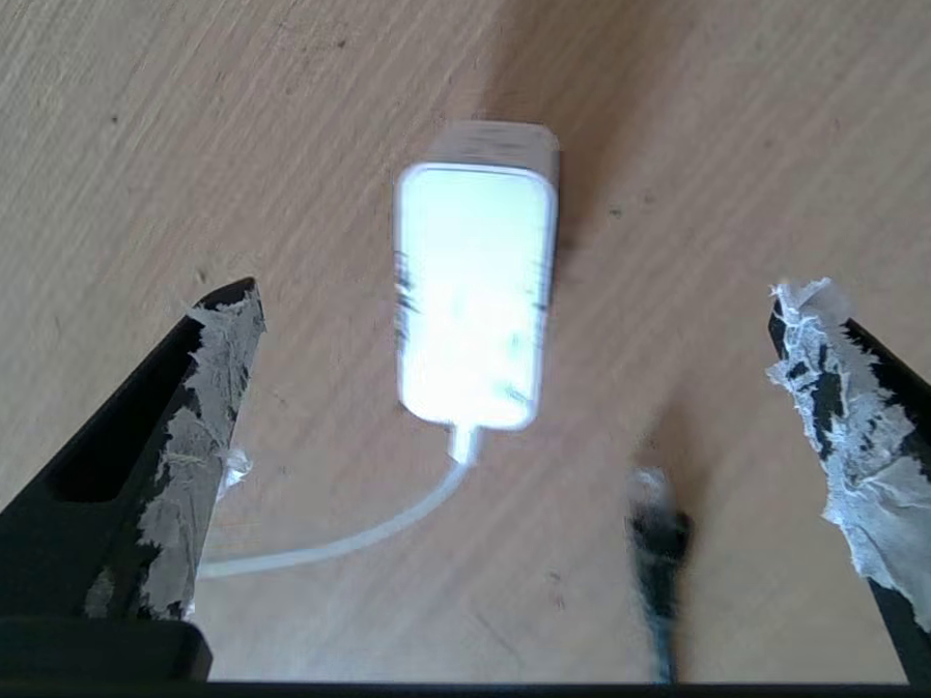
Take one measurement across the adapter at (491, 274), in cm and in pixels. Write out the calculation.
Actual size ~ 3.0 cm
Endpoints: (397, 270), (550, 277)
Apparent size = sqrt((550 - 397)**2 + (277 - 270)**2) = 153 px
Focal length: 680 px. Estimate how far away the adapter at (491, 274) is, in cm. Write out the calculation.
Distance from the camera = focal length * actual size / apparent size = 680 * 3.0 / 153 = 13.3 cm
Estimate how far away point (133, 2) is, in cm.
19.0
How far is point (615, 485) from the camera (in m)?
0.193
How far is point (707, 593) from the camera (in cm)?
19.4
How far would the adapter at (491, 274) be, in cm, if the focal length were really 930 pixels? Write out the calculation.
Distance from the camera = focal length * actual size / apparent size = 930 * 3.0 / 153 = 18.2 cm
